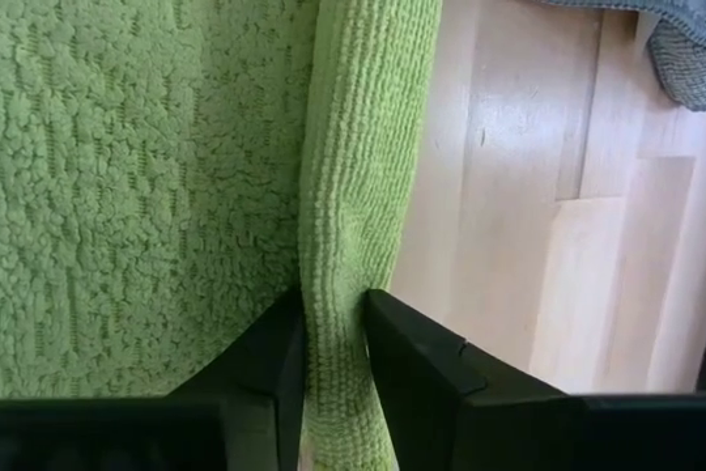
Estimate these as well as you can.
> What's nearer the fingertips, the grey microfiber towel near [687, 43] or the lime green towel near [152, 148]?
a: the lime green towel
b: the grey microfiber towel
a
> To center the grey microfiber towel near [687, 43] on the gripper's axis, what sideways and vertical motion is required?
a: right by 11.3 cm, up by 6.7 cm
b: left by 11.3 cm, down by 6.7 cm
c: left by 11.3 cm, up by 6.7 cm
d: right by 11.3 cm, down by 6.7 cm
a
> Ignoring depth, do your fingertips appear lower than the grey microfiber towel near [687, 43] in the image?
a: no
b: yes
b
